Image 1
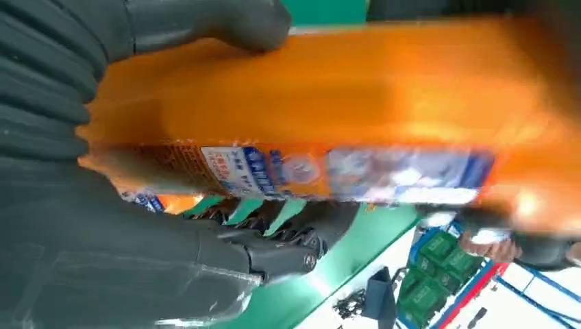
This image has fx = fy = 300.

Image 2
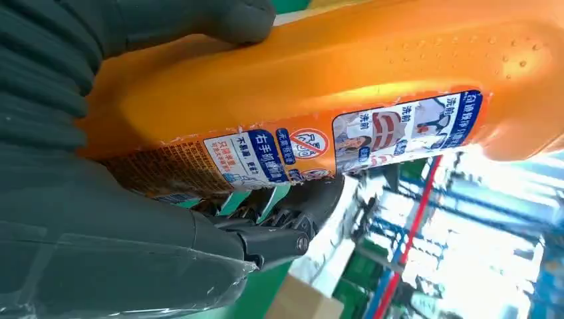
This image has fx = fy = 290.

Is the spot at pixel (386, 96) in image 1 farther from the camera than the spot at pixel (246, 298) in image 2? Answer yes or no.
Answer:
No
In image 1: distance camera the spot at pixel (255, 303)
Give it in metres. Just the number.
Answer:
0.558
